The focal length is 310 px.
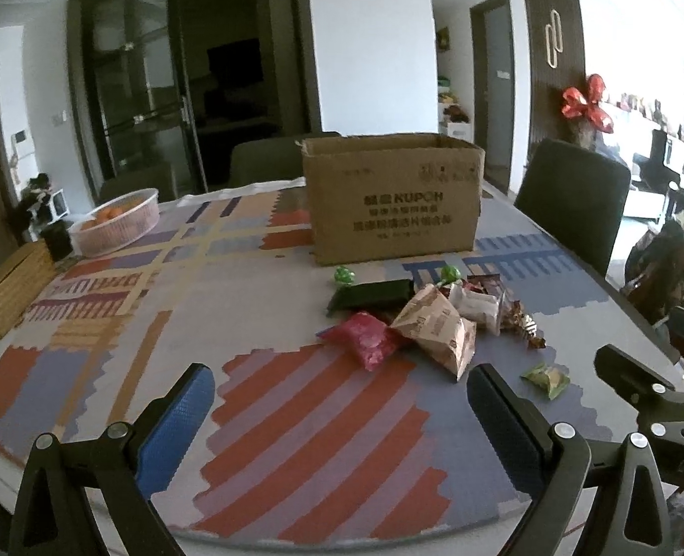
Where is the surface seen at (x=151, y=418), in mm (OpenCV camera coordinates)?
(-53, 39, 67)

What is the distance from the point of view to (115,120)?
53.86 inches

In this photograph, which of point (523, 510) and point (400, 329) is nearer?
point (523, 510)

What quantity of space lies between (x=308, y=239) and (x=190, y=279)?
0.197m

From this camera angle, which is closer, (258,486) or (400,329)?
(258,486)

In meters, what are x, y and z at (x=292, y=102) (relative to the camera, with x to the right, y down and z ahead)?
(-0.265, -0.952, 1.462)

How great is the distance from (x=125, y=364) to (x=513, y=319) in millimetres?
430

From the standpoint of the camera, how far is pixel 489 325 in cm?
27.8

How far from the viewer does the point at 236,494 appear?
6.83 inches

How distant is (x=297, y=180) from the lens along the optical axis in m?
0.809

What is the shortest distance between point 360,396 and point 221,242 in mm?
392

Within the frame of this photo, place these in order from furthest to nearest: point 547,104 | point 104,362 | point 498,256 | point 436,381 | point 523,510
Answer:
1. point 547,104
2. point 498,256
3. point 104,362
4. point 436,381
5. point 523,510

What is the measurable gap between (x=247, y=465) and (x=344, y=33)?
1.632 metres

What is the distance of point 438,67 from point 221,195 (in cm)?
438.8

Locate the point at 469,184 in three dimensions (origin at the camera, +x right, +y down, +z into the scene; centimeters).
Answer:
(16.6, -12.2, 36.6)

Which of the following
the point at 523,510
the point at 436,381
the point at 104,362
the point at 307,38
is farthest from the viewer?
the point at 307,38

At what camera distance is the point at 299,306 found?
1.165 feet

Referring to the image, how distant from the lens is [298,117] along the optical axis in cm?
150.6

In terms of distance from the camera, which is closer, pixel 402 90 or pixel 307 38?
pixel 307 38

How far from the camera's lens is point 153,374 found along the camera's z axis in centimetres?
27.1

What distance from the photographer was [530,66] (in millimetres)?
1735

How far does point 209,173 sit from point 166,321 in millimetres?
1610

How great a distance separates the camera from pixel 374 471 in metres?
0.188
